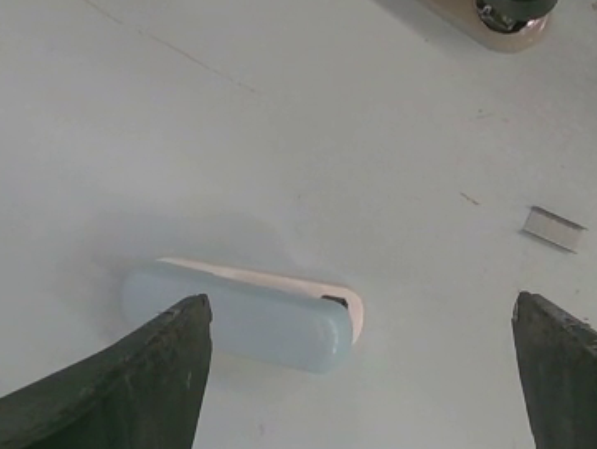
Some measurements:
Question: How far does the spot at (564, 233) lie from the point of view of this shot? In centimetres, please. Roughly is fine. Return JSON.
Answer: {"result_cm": 29}

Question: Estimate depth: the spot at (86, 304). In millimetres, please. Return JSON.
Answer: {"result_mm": 331}

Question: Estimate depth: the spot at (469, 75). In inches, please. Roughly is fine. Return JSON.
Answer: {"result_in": 11}

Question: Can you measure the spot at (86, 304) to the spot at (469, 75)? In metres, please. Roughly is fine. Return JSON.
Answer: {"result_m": 0.22}

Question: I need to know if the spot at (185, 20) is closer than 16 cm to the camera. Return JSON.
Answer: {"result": false}

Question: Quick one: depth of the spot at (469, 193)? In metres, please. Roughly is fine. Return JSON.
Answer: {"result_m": 0.29}

